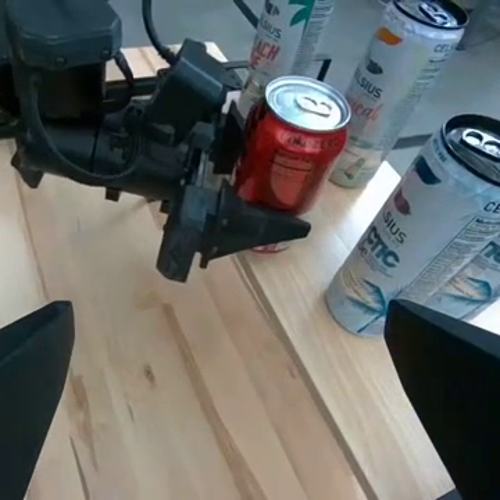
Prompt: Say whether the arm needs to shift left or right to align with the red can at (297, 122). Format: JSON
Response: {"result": "right"}

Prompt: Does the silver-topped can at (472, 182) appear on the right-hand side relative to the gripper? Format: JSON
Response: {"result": true}

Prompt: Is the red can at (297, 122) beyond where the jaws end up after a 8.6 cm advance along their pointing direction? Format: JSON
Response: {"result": true}

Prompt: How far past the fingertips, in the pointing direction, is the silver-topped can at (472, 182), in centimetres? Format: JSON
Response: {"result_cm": 11.0}

